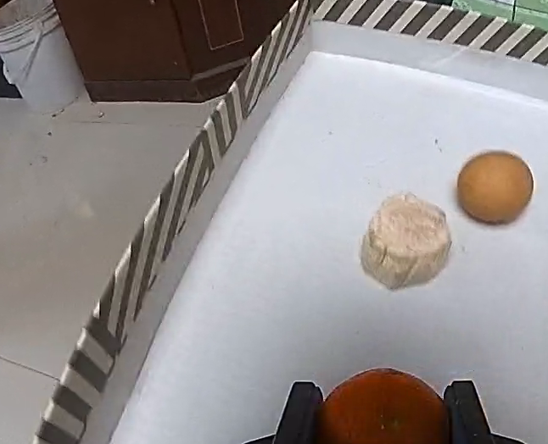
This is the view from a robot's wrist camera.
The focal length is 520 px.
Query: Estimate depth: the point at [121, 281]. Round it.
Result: The point at [121, 281] sits about 0.14 m away.
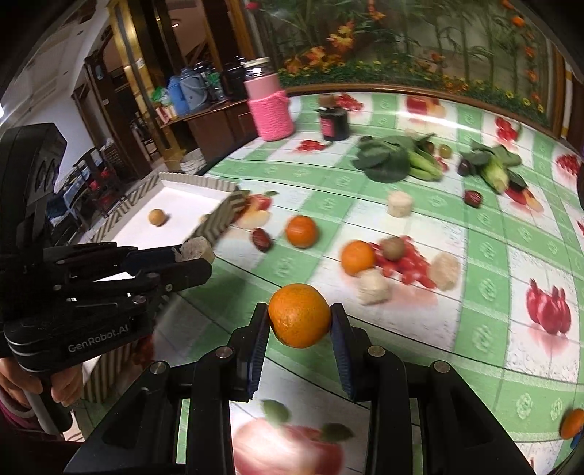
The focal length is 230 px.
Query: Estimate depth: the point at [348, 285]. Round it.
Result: The point at [348, 285] sits about 0.19 m away.
